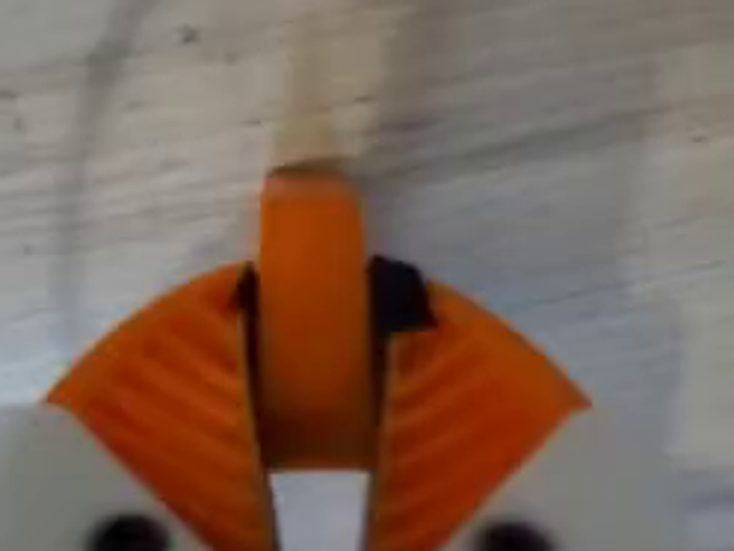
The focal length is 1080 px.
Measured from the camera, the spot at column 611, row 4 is 259 mm away.
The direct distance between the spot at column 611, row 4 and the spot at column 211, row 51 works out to 95 mm.
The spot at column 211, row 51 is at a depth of 258 mm.
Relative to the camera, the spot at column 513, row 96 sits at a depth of 260 mm.
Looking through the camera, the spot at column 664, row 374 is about 267 mm away.
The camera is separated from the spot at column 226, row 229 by 261 mm.
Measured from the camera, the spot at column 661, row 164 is 263 mm away.
